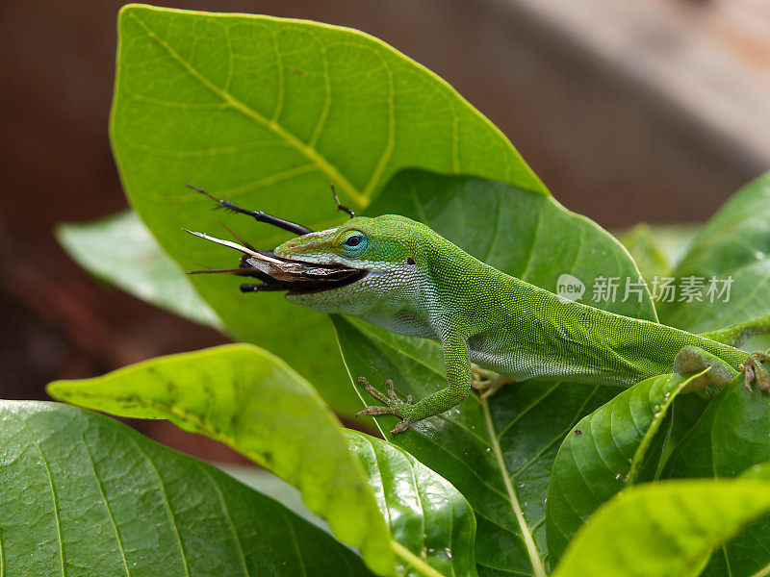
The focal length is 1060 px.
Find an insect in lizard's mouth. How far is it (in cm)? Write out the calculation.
Pixel: (284, 271)
Opposite edges: (188, 273), (363, 277)
Size in the image = √((363 - 188)² + (277 - 273)²) = 175 px
Physical size ≈ 1.9 cm
Depth = focal length · physical size / size in the image = 1060 · 1.9 / 175 = 11.5 cm
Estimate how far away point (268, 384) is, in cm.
8.6
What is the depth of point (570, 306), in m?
0.125
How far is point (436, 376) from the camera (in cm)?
12.4
